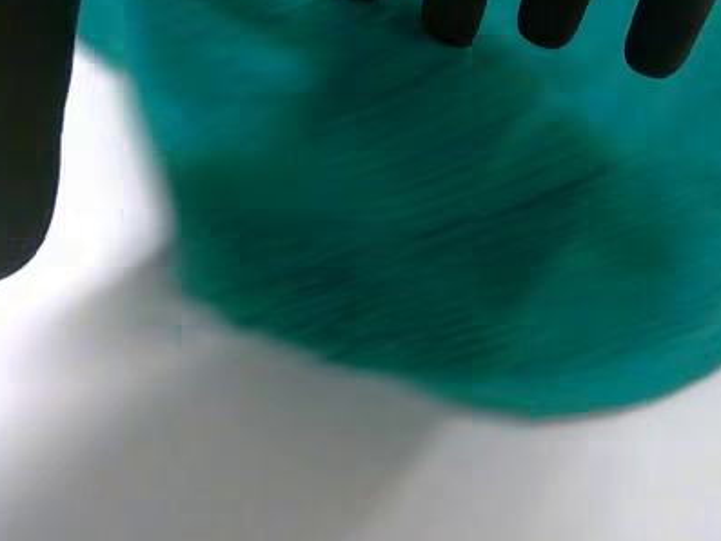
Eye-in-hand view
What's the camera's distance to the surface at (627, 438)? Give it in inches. 7.6 inches
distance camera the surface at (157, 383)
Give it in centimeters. 16.4 centimeters
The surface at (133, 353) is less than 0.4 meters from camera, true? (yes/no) Yes
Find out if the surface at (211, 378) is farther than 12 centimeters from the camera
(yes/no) Yes
